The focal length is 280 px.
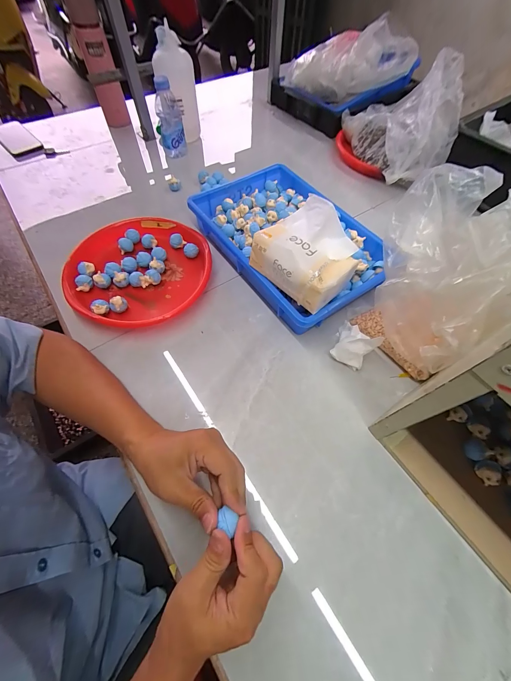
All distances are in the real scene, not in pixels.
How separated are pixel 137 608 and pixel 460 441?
0.51 meters

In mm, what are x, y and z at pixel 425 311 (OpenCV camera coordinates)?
(232, -40, 380)

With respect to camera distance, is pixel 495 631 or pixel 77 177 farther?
pixel 77 177

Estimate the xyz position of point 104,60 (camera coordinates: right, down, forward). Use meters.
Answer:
(-0.340, -0.629, 0.625)

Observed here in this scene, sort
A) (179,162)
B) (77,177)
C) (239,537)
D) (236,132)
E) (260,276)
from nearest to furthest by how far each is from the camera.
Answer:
(239,537) < (260,276) < (77,177) < (179,162) < (236,132)

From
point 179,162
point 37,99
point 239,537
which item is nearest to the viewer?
point 239,537

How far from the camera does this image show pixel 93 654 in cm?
34.4

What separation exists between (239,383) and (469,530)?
33.9 cm

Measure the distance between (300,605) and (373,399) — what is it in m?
0.31

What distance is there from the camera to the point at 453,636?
293mm

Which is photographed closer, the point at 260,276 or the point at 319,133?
the point at 260,276

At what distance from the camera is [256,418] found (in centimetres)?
40.3

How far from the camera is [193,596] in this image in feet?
0.80

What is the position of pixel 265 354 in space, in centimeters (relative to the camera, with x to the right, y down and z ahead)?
(1.6, 2.3, 45.5)

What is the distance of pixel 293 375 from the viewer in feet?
1.45

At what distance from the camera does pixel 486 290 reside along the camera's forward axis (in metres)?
0.33

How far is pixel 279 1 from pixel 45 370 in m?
1.05

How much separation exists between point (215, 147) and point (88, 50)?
42.9 centimetres

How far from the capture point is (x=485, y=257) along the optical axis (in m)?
0.34

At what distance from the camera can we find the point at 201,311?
49.2 cm

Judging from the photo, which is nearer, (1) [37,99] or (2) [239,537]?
(2) [239,537]

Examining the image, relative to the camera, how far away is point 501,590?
0.31 m

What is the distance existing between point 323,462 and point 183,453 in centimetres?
19.2
